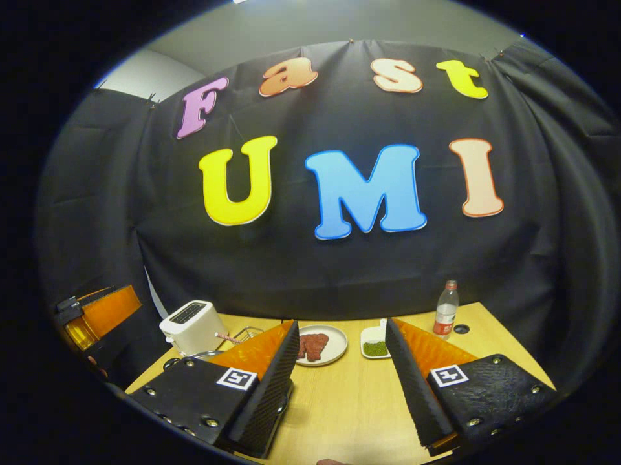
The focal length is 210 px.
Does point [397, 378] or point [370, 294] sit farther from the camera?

Point [370, 294].

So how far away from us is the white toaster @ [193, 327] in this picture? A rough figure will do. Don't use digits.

Forty-eight centimetres.

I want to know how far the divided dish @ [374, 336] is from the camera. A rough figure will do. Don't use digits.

Fifty-four centimetres.

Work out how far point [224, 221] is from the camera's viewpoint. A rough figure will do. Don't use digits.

Seventy-two centimetres.

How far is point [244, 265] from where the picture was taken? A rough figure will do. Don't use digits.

Seventy-three centimetres.

